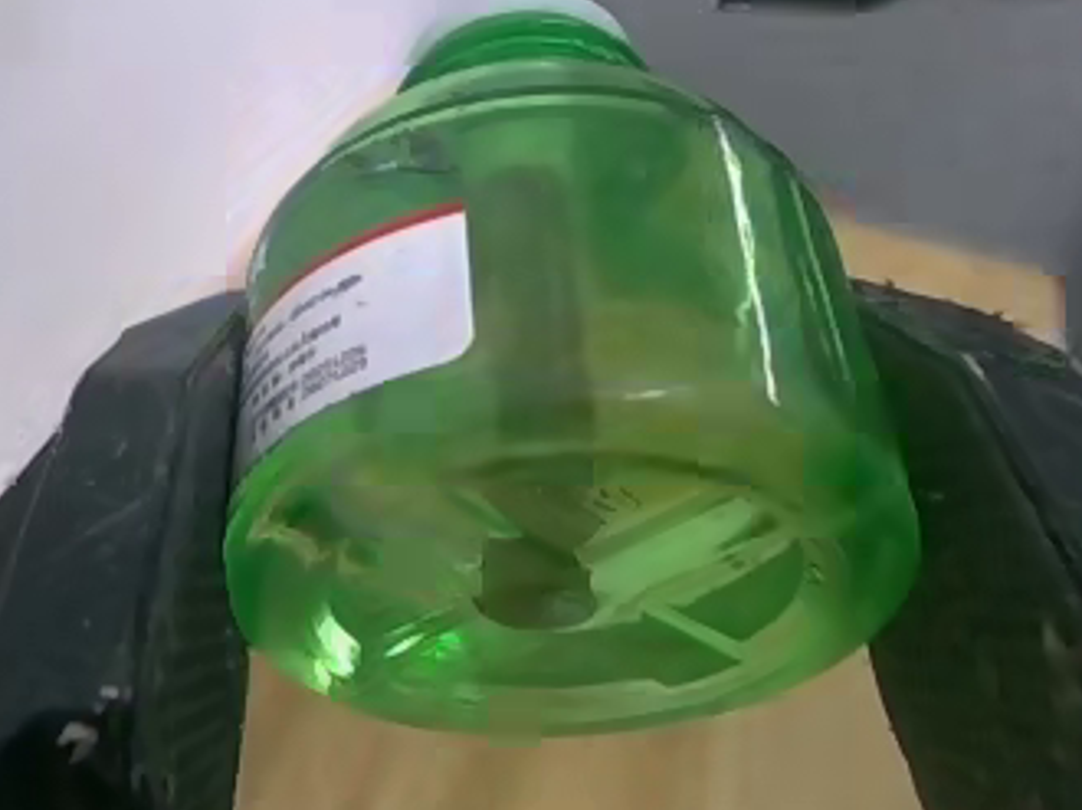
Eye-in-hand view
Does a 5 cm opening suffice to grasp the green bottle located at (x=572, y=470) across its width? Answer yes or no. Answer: Yes.
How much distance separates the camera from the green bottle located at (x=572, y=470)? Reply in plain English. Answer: Roughly 6.9 cm from the viewpoint.
